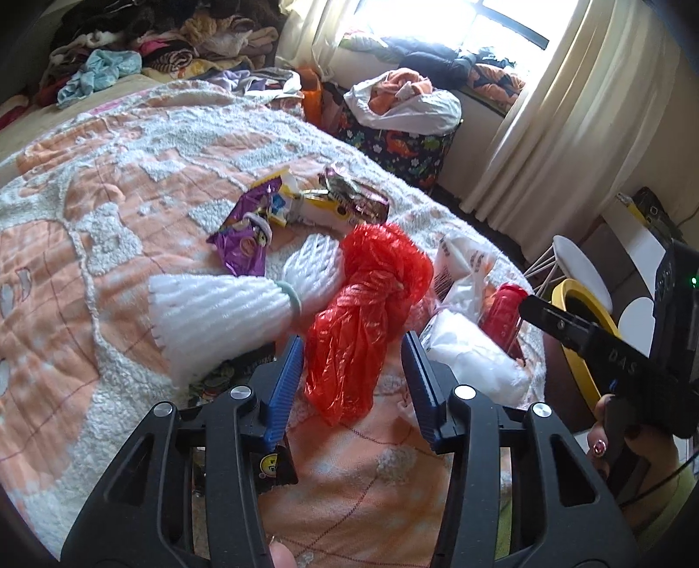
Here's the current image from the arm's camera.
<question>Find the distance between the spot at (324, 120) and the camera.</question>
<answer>About 54.2 in.</answer>
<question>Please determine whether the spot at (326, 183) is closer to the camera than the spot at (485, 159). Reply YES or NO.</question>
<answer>YES.</answer>
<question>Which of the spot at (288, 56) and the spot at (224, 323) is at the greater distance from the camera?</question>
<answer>The more distant is the spot at (288, 56).</answer>
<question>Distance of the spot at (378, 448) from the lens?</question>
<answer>Close to 5.0 in.</answer>
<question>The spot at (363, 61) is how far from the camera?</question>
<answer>Roughly 46.8 in.</answer>
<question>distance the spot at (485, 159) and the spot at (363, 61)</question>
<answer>~35.4 in</answer>
